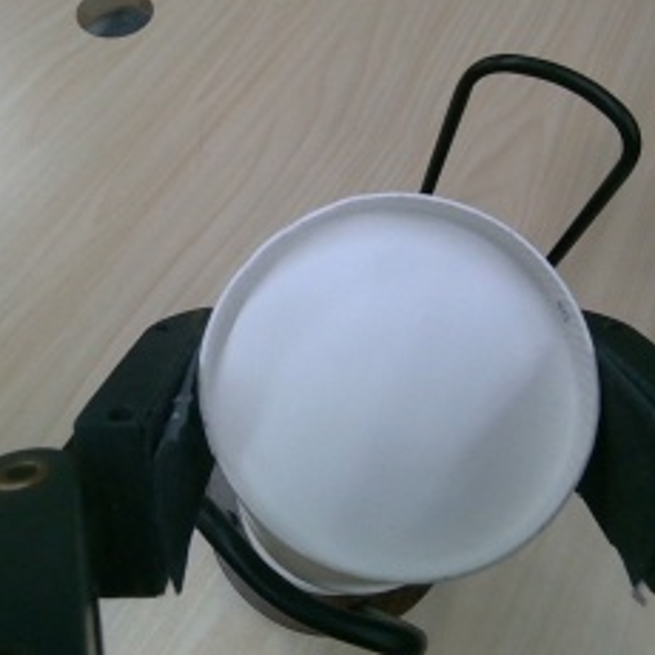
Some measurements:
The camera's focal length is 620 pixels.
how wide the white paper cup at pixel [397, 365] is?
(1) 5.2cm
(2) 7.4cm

1

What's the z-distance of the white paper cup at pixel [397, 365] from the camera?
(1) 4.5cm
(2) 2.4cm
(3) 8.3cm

3

